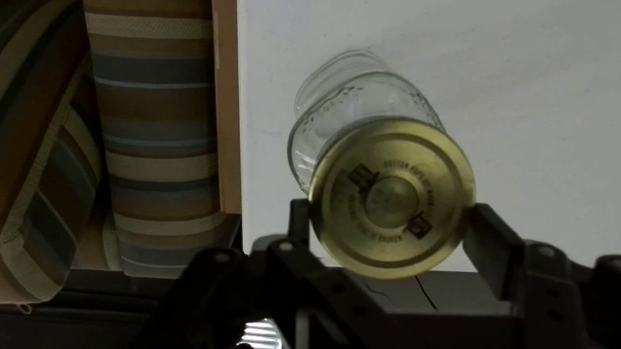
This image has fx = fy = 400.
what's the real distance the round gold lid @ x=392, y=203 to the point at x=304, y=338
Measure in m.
0.074
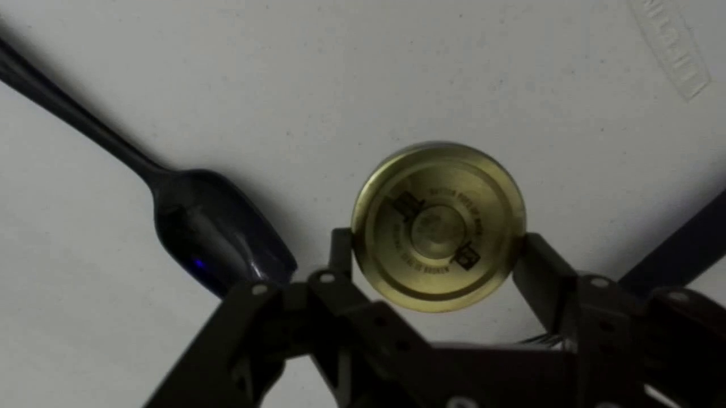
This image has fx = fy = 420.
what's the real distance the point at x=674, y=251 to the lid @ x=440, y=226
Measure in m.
0.160
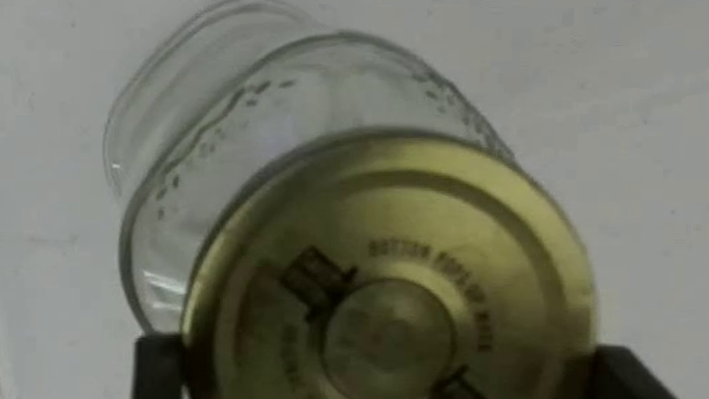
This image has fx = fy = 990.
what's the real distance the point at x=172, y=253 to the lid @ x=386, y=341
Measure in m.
0.057
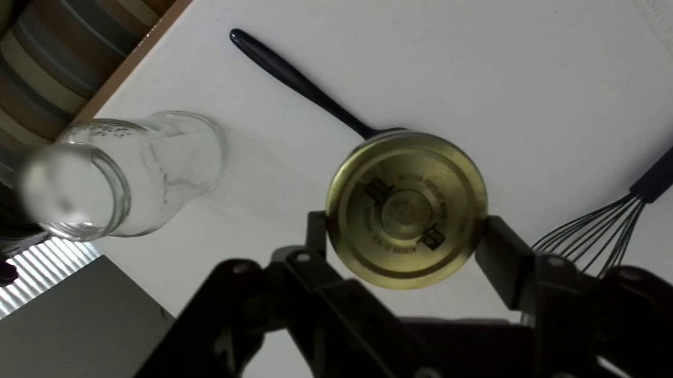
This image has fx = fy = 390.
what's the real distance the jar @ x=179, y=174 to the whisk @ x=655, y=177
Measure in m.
0.413
